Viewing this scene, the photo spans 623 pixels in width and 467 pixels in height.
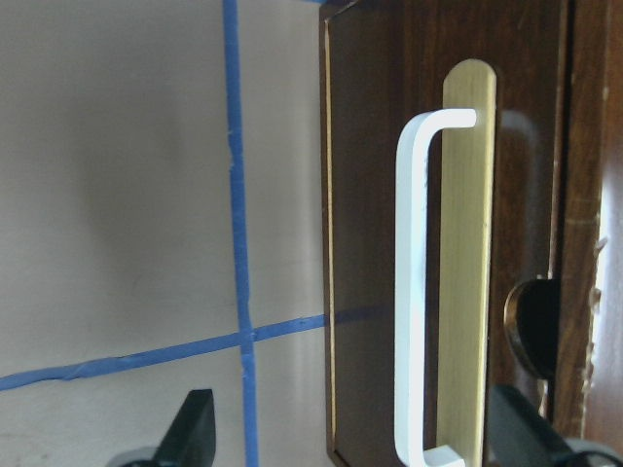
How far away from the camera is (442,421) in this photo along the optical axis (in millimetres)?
220

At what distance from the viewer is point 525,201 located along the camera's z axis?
0.170 meters

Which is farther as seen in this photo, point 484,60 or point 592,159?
point 484,60

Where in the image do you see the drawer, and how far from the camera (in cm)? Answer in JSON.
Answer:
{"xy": [365, 244], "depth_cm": 29.1}

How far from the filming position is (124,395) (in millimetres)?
297

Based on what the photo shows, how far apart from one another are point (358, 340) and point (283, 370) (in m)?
0.071

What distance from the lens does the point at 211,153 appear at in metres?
0.301

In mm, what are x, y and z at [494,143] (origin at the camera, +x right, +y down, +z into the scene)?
(73, -37, 182)

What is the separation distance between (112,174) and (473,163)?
211 mm

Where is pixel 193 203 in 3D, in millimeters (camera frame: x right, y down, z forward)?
(-80, -21, 300)

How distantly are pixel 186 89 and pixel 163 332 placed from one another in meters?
0.161

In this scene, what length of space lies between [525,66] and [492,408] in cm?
12.1

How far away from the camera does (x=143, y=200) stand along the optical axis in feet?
0.943

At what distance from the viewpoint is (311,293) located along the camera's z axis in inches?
13.66

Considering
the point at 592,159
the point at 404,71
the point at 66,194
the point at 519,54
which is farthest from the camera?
the point at 66,194

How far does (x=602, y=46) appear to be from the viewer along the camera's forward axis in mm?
142

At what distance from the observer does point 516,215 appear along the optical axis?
0.175 m

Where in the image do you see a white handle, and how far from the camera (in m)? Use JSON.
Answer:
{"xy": [414, 293], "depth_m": 0.189}

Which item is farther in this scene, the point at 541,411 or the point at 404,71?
the point at 404,71
